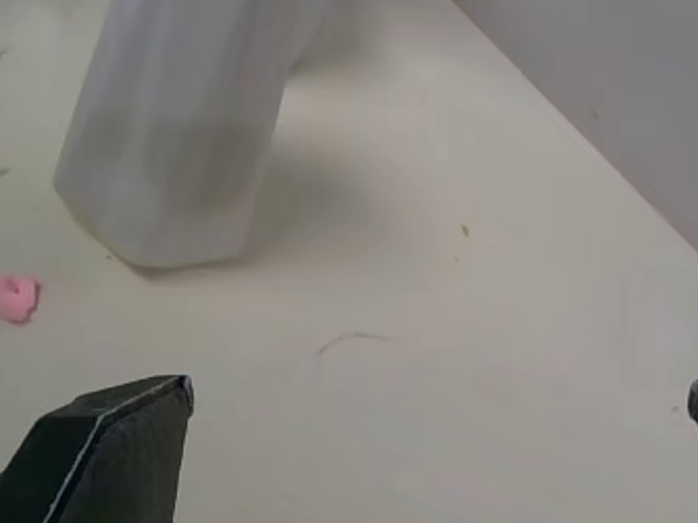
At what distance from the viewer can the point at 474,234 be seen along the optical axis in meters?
0.391

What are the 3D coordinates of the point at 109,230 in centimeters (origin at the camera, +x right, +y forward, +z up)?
(-8.6, 30.6, 1.1)

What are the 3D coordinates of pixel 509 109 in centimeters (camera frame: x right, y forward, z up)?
(8.7, 45.1, 8.2)

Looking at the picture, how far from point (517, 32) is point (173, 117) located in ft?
0.943

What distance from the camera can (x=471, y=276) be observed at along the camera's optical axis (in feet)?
1.235

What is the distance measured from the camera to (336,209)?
36.7 cm

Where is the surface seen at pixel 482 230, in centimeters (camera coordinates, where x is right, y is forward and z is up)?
(6.4, 39.5, 1.5)

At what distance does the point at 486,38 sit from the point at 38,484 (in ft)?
1.453

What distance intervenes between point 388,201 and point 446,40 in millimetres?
127

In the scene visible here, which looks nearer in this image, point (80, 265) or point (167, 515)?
point (167, 515)

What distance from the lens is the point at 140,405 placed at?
8.5cm

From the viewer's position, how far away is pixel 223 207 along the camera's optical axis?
11.66 inches

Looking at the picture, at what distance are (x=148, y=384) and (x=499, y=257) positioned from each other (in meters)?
0.309

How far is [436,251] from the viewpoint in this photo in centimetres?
37.6

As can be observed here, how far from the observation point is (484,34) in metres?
0.475

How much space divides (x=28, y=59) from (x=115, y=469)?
1.014ft

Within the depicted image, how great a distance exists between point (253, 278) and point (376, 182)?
8.4 centimetres

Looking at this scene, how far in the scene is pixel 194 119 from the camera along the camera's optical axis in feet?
0.851

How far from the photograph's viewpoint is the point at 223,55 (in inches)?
9.54
